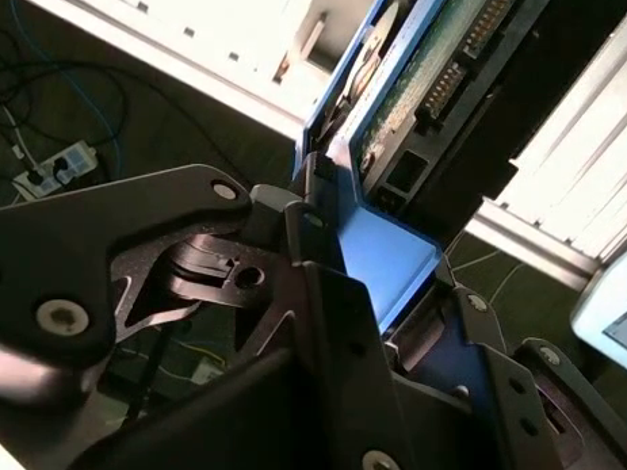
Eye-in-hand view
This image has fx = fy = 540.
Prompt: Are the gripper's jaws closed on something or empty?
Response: They are closed on a blue part of the hardware.

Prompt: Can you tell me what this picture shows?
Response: A black robotic gripper is holding a blue-edged piece of electronic hardware near pale metal surfaces, with cables and a power strip on the dark floor below.

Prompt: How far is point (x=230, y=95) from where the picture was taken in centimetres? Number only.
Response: 46.2

